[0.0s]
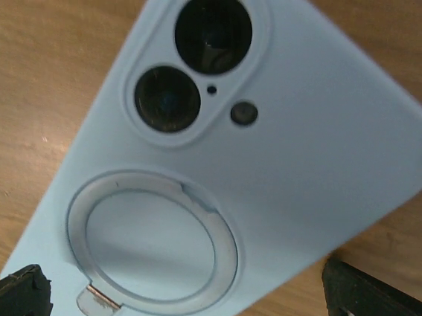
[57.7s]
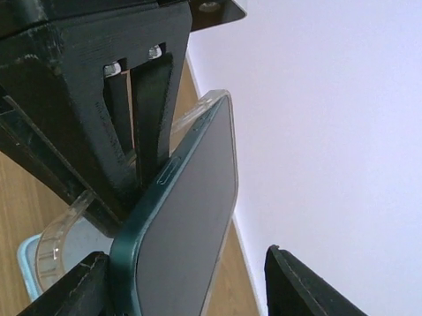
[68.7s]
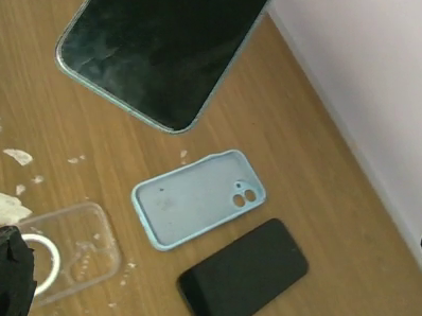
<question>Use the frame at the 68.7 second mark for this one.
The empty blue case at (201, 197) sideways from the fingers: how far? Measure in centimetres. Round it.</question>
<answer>left 3 cm</answer>
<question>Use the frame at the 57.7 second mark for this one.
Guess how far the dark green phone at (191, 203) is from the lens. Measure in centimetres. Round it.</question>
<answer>13 cm</answer>
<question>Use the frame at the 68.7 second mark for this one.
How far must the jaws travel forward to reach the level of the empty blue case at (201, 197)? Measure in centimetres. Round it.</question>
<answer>30 cm</answer>
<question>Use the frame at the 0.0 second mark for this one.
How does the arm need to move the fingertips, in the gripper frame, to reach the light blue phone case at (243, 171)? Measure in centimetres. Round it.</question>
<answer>right 2 cm, then up 4 cm, then forward 1 cm</answer>
